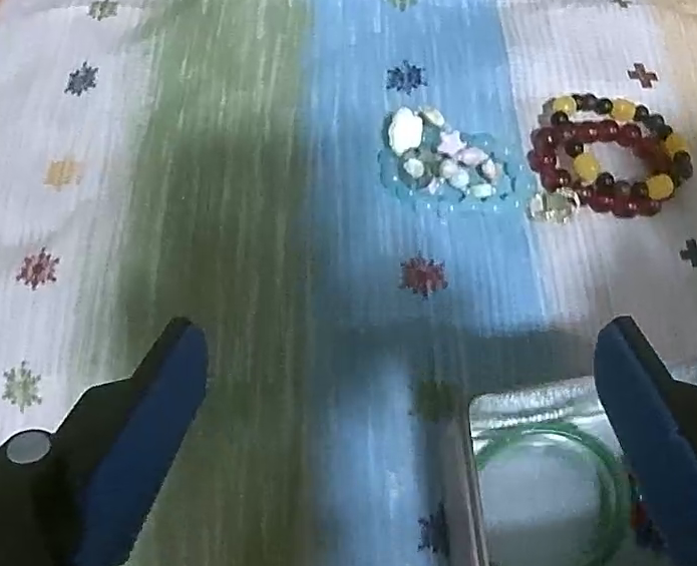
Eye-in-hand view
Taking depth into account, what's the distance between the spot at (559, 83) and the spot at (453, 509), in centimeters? 23.4 centimeters
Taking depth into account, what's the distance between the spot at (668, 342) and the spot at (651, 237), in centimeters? 5.6 centimeters
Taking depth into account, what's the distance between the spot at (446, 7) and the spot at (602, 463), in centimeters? 26.9 centimeters
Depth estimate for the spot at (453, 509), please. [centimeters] 22.9 centimeters
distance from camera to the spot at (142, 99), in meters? 0.314 meters
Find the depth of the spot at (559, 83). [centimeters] 31.9 centimeters
